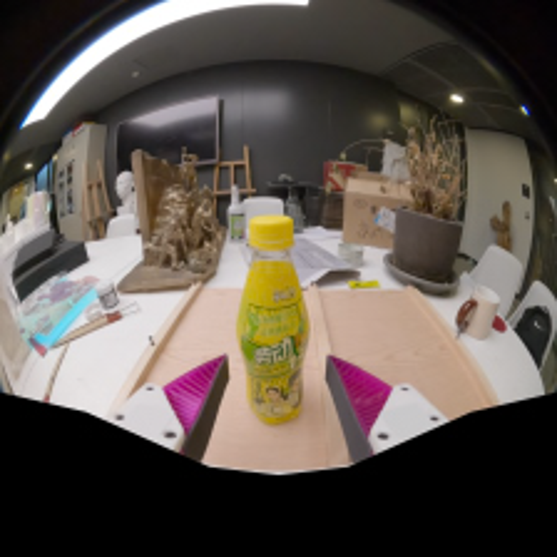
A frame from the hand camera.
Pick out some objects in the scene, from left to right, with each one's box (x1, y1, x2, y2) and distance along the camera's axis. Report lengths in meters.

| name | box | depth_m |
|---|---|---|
| small glass jar | [94, 281, 119, 311] | 0.405 |
| white chair | [107, 214, 137, 239] | 1.467 |
| black television | [117, 97, 219, 172] | 1.900 |
| white bust sculpture | [117, 172, 137, 214] | 1.871 |
| bronze sculpture | [119, 152, 226, 293] | 0.527 |
| wooden easel | [214, 144, 256, 214] | 2.161 |
| yellow plastic bottle | [236, 216, 308, 425] | 0.155 |
| small glass jar | [338, 244, 363, 266] | 0.633 |
| cardboard box | [343, 177, 413, 249] | 0.779 |
| gray plant pot | [393, 209, 463, 283] | 0.464 |

